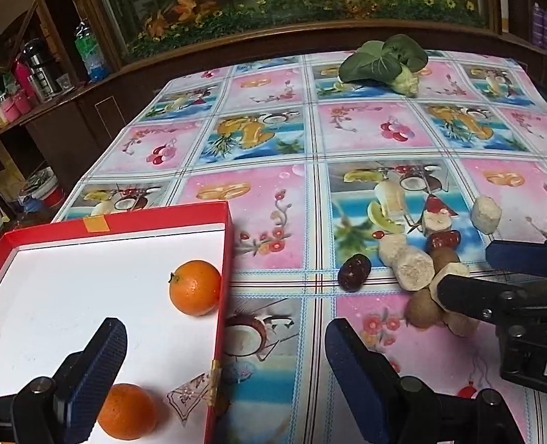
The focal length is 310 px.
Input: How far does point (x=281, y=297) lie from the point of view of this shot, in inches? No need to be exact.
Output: 8
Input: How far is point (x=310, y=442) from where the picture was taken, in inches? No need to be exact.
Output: 5
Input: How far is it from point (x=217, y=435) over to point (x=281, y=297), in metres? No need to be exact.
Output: 0.10
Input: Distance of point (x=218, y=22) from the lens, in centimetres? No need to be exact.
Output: 111
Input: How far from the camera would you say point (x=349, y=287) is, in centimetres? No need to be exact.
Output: 19
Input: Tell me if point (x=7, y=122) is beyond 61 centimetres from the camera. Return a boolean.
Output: True
